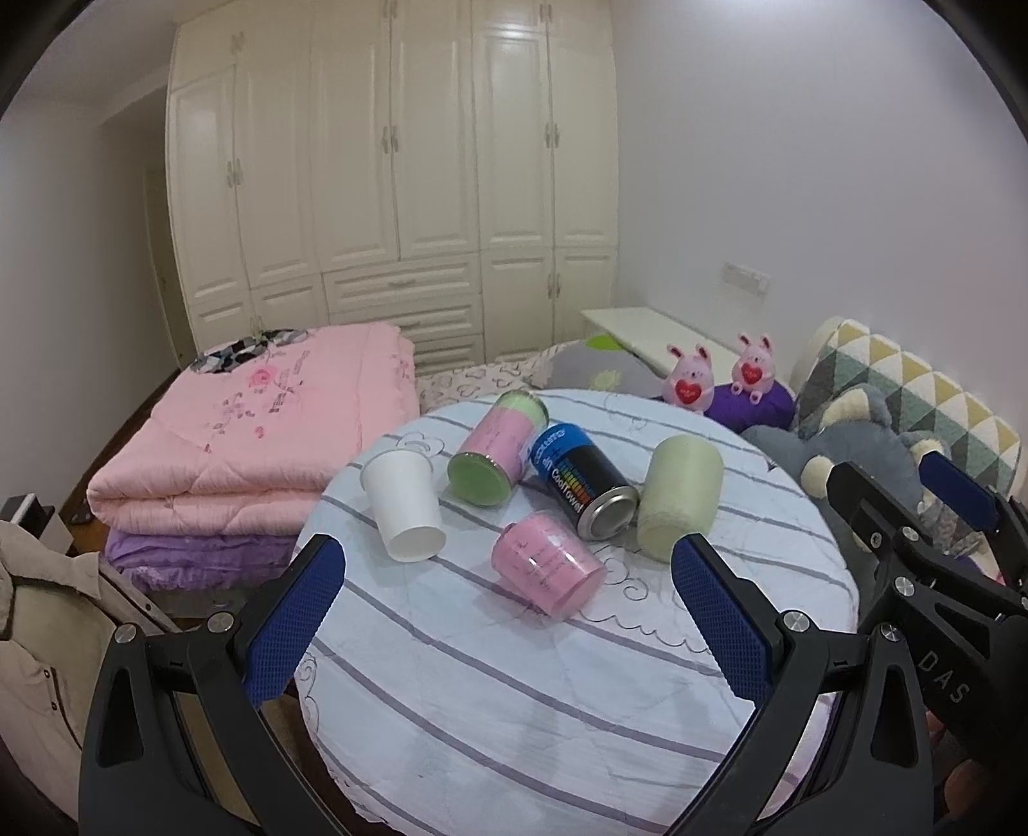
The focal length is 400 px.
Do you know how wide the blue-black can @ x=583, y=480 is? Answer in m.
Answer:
Something like 0.06 metres.
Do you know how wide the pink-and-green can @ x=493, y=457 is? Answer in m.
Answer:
Something like 0.06 metres.
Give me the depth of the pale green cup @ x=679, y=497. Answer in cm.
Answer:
The depth is 30 centimetres.
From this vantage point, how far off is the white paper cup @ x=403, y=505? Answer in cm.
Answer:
Depth: 31 centimetres.
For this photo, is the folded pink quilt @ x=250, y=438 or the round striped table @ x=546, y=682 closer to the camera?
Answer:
The round striped table, I think.
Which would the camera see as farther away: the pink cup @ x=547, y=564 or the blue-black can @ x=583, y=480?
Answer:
I'd go with the blue-black can.
